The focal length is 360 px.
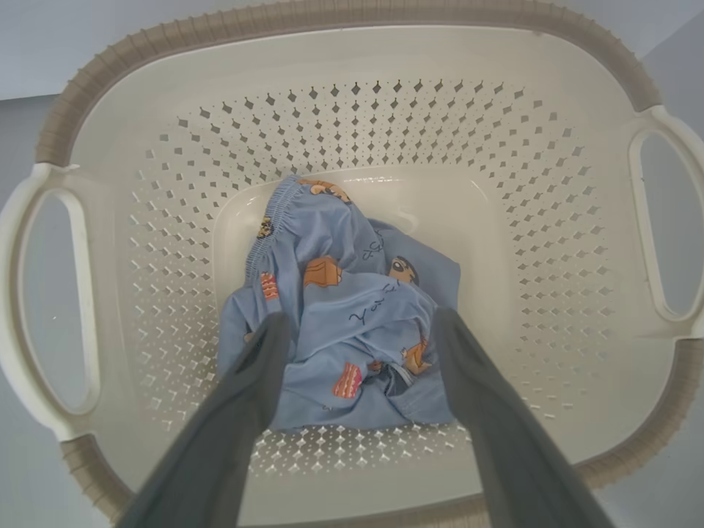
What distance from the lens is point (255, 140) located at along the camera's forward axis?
0.225 metres

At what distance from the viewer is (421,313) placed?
21.5cm

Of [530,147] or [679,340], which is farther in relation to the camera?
[530,147]

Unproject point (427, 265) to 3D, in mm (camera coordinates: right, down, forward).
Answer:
(51, 1, 242)

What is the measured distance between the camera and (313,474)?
0.183 m

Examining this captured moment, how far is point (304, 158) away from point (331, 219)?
0.051 metres

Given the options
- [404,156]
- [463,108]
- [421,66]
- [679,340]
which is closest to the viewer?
[679,340]

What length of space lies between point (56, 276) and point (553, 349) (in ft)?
1.175

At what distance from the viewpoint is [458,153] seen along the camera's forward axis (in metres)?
0.262

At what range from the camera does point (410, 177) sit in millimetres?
280

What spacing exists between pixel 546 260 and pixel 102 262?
0.256m

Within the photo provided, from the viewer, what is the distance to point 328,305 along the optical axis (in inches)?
8.01

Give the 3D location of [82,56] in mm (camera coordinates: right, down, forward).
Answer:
(-159, -123, 211)

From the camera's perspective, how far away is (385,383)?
211mm

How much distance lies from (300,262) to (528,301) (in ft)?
0.539

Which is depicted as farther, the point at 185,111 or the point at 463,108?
the point at 463,108

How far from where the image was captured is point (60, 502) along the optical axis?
266mm

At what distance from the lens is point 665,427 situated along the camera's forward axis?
14.8cm

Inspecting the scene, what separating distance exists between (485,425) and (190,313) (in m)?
0.196

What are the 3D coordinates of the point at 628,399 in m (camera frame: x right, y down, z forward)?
(0.136, 0.067, 0.168)

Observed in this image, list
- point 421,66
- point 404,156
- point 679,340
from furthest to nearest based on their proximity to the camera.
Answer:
1. point 404,156
2. point 421,66
3. point 679,340

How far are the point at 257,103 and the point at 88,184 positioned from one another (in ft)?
0.295

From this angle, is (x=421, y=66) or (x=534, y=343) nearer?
(x=421, y=66)
